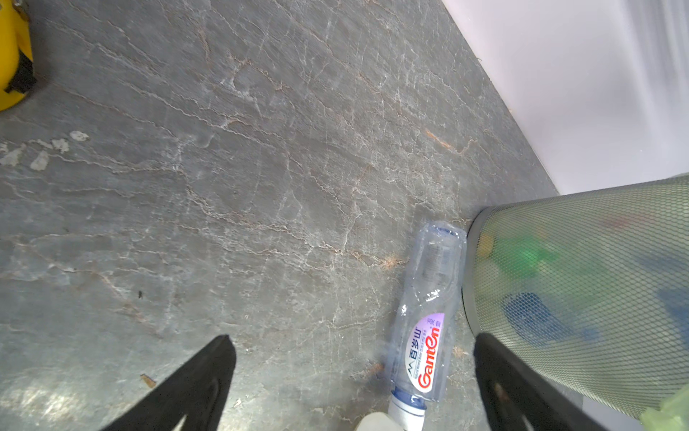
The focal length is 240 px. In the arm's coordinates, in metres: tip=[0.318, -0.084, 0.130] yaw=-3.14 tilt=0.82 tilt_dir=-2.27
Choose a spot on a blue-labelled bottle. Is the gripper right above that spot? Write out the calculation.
Blue-labelled bottle: at (422, 342)
Where the gripper would land: (261, 299)
Error right in the image ≈ 0.130 m
Error up in the image ≈ -0.042 m
Image right, in the arm's axes = (cos(yaw), sin(yaw)) = (cos(-3.14), sin(-3.14)) = (-1.000, -0.002)
Image up, in the arm's axes = (-sin(yaw), cos(yaw)) = (0.002, -1.000)
Move = error right * image right + error up * image up = 0.130 * (-1.000, -0.002) + (-0.042) * (0.002, -1.000) = (-0.130, 0.042) m
Target = tip + move = (0.318, -0.084) + (-0.130, 0.042) = (0.188, -0.042) m
Distance to move = sqrt((-0.130)^2 + 0.042^2) = 0.137 m
Lined up (within 0.02 m)? 0.137 >= 0.02, so no
